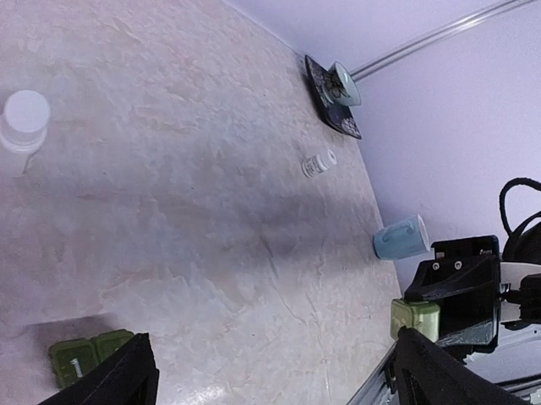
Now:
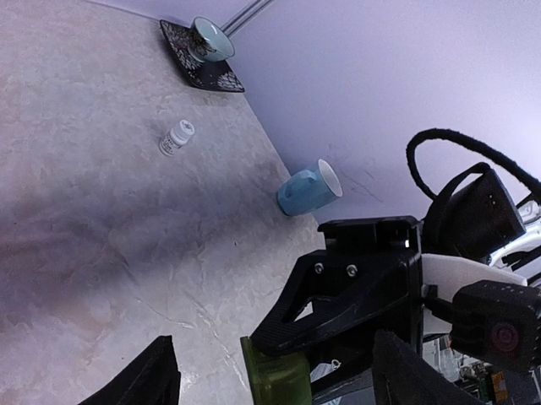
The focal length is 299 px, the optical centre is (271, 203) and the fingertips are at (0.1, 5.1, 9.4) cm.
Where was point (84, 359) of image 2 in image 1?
[224, 326]
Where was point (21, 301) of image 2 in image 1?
[185, 258]
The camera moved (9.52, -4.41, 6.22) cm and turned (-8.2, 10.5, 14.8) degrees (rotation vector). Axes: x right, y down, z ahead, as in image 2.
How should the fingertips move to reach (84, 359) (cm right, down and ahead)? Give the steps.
Match in image 1: (224, 326)
Lens distortion: too large to triangulate
Estimated depth ≈ 19.5 cm
Right of the camera ≈ -15.9 cm
Down from the camera ≈ 13.3 cm
Offset = (right, down, depth) − fingertips = (-15.9, 13.3, 19.5) − (0.1, 5.1, 9.4) = (-16.0, 8.2, 10.1) cm
Would the fingertips close on that exact spot? no
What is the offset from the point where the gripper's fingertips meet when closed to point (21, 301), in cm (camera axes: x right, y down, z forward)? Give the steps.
Match in image 1: (185, 258)
Lens distortion: too large to triangulate
Estimated depth ≈ 17.3 cm
Right of the camera ≈ -20.3 cm
Down from the camera ≈ 8.0 cm
Offset = (right, down, depth) − fingertips = (-20.3, 8.0, 17.3) − (0.1, 5.1, 9.4) = (-20.4, 2.9, 7.9) cm
Would the fingertips close on that exact spot? no
